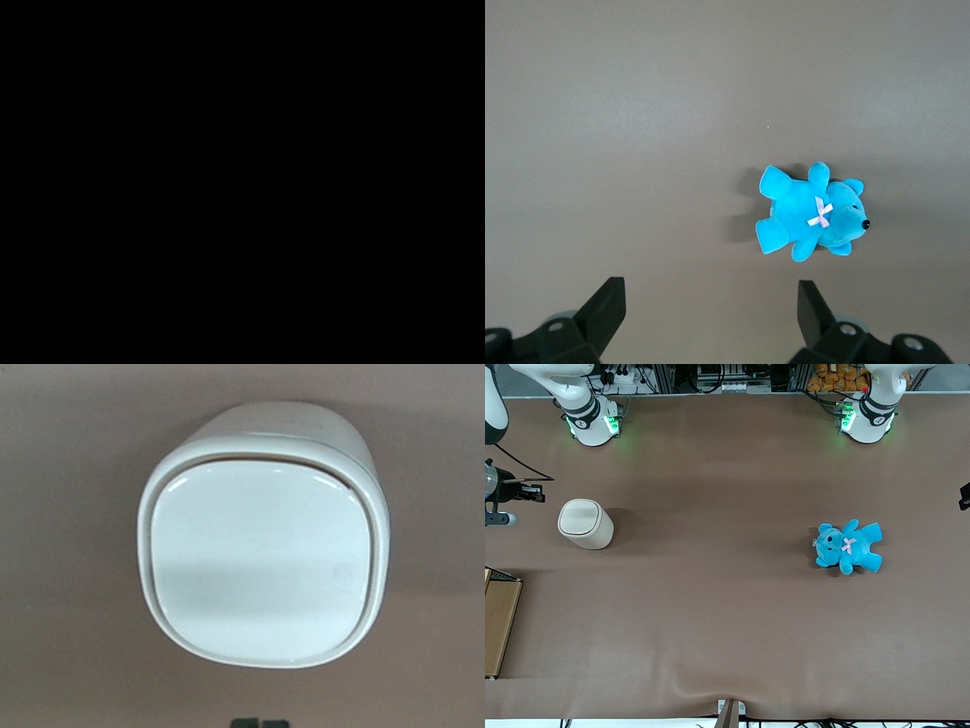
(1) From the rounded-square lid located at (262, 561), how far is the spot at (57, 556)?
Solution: 24.4 cm
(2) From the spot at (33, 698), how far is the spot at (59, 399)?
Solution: 28.4 cm
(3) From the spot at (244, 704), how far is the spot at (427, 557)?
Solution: 21.1 cm
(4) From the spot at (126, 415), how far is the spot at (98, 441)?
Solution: 3.1 cm
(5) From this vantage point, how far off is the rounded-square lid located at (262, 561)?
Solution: 30.1 cm
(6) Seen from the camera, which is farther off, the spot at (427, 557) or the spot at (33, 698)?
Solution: the spot at (33, 698)
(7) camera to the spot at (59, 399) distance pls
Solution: 43.0 cm
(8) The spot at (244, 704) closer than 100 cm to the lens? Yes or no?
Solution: yes
